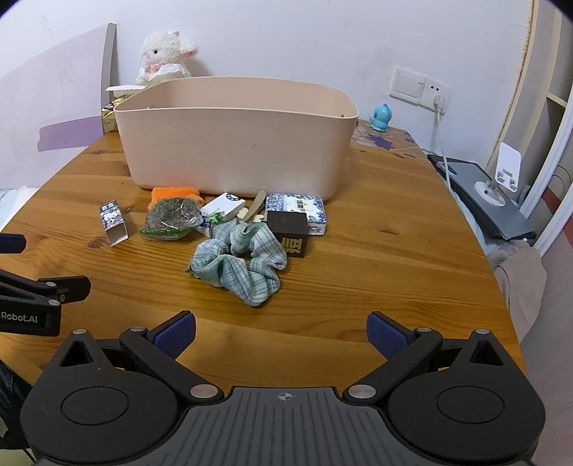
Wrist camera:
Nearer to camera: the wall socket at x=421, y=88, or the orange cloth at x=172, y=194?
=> The orange cloth.
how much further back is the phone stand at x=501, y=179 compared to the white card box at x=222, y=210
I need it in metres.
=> About 0.15 m.
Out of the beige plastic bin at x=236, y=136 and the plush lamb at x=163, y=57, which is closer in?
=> The beige plastic bin.
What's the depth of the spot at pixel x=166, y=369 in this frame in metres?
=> About 0.07 m.
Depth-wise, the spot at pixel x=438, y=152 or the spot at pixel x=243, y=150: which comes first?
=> The spot at pixel x=243, y=150.
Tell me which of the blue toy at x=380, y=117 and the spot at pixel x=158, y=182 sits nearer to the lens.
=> The spot at pixel x=158, y=182.
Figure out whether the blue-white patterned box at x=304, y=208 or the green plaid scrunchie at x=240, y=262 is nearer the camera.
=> The green plaid scrunchie.
